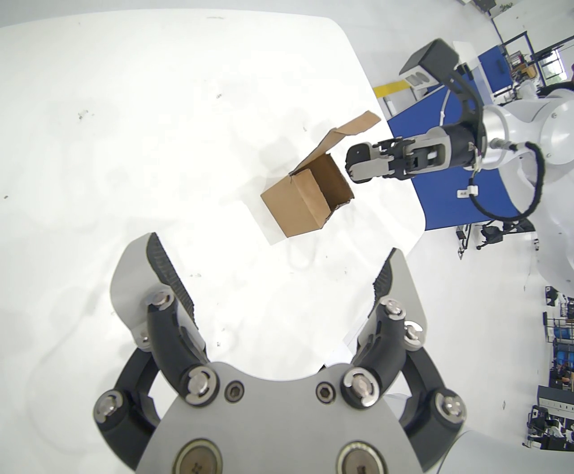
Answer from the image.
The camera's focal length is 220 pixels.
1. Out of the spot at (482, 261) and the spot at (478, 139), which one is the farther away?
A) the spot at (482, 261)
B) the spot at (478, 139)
A) the spot at (482, 261)
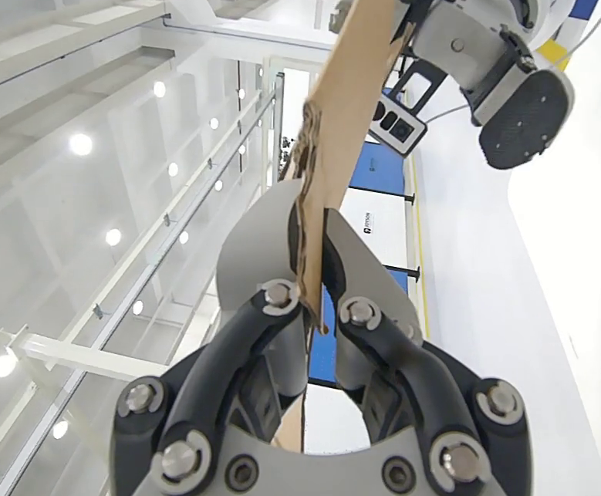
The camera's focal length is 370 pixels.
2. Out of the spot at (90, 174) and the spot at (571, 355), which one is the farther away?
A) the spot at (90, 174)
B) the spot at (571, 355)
A) the spot at (90, 174)
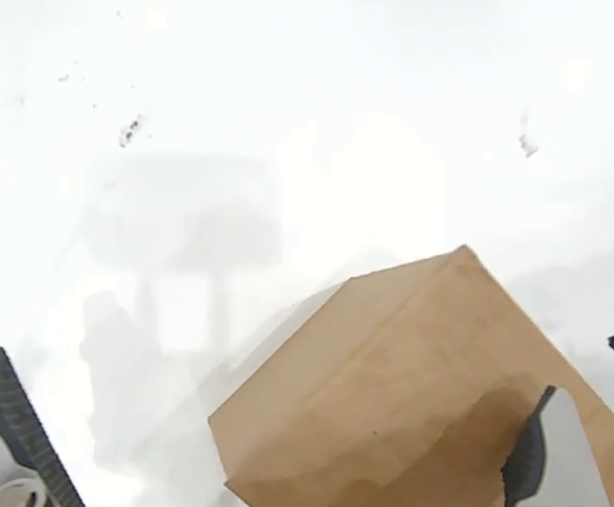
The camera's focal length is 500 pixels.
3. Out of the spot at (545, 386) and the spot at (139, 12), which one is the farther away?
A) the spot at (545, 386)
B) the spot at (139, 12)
B) the spot at (139, 12)
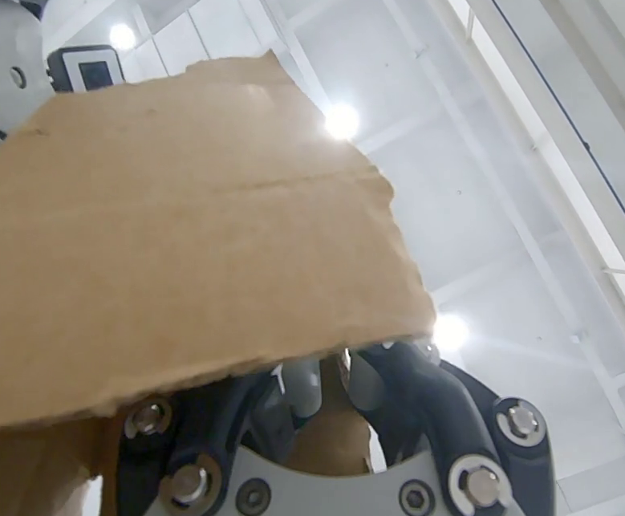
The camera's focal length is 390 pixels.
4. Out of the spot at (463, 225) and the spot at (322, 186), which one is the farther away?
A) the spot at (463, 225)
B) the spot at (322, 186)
A) the spot at (463, 225)
